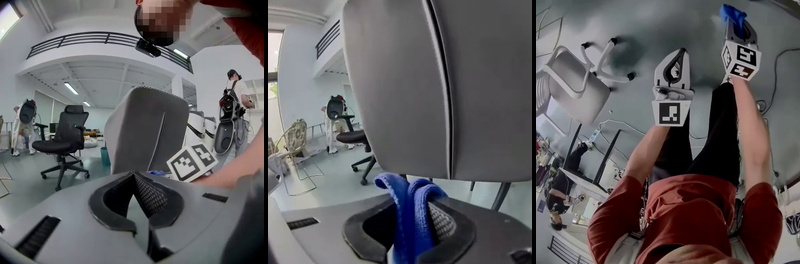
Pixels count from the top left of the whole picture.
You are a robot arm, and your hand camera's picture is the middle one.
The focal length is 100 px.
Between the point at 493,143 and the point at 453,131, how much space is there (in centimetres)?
6.7

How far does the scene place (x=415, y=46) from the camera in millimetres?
112

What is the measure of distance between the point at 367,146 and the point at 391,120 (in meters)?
0.98

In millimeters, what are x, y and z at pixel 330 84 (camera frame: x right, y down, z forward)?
(-2594, -1763, 3356)

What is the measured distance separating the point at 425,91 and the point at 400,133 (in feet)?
0.29

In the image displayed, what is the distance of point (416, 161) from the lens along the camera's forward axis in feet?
0.68

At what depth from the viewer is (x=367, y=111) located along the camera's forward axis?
202 millimetres

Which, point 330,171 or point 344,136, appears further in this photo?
point 330,171

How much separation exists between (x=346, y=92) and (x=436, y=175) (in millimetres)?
4748

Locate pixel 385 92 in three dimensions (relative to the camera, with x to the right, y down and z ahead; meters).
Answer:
(-0.025, -0.064, 0.164)

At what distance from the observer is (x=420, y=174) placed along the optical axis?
0.740ft

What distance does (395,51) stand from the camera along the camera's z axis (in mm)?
125

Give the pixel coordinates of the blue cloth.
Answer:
(408, 231)

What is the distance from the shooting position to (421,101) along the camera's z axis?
14.4 centimetres

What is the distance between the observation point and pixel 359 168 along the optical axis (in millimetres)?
1296

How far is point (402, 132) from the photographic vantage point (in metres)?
0.19

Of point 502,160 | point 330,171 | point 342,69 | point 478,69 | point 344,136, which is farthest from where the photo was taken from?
point 342,69

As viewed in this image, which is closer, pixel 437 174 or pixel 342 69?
pixel 437 174
